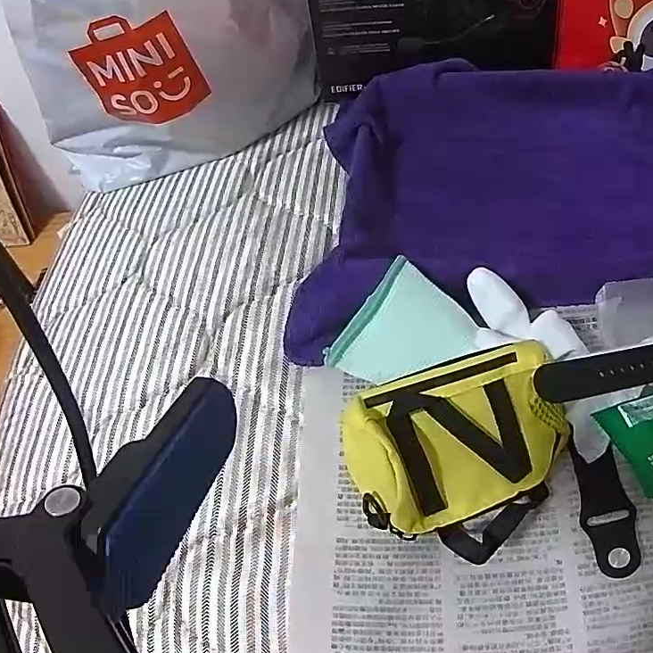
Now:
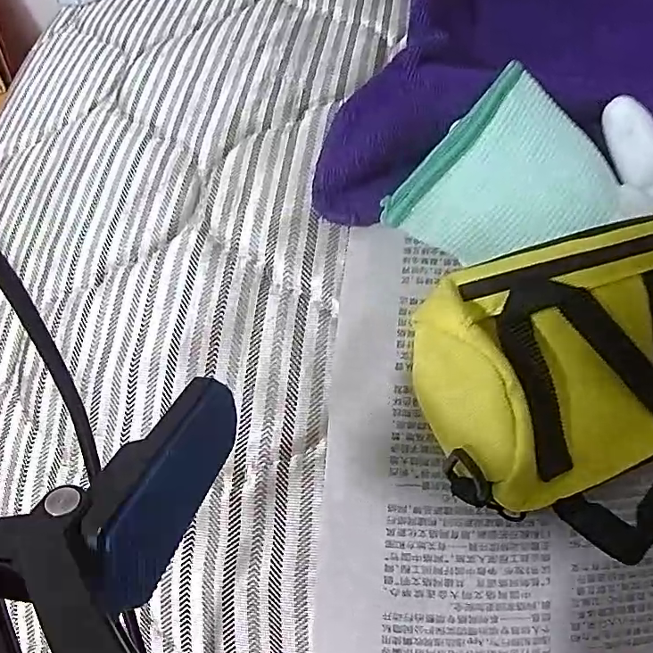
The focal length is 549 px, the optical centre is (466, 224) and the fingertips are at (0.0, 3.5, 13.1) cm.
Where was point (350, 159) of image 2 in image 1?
[305, 323]
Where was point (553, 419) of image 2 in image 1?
[428, 478]
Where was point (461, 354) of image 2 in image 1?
[363, 438]
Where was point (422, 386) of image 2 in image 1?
[347, 459]
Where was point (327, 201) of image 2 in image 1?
[292, 351]
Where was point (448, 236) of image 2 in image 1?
[368, 371]
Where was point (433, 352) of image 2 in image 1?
[351, 438]
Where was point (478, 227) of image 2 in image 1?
[384, 364]
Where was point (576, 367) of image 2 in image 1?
[443, 445]
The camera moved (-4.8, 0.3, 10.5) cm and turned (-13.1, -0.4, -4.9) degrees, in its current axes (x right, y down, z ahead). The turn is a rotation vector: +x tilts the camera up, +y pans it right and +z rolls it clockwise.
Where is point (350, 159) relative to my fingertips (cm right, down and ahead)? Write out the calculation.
Same point in image 1: (305, 323)
Lens distortion: too large to triangulate
Depth ≈ 20.3 cm
Right of the camera = (x − centre x) × depth / focal length = (350 − 466) × 20.3 / 549 = -4.3 cm
Down from the camera = (y − centre y) × depth / focal length = (159 − 224) × 20.3 / 549 = -2.4 cm
Offset = (right, down, depth) − fingertips = (-4.3, -2.4, 20.3) − (0.0, 3.5, 13.1) = (-4.3, -5.9, 7.2) cm
Between the fingers? no
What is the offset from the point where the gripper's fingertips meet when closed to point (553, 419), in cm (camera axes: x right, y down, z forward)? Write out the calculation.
Same point in image 1: (428, 478)
Lens distortion: too large to triangulate
Depth ≈ 14.8 cm
Right of the camera ≈ 2.5 cm
Down from the camera ≈ 5.6 cm
Offset = (right, down, depth) − fingertips = (2.5, 5.6, 14.8) − (0.0, 3.5, 13.1) = (2.5, 2.1, 1.7) cm
Between the fingers? no
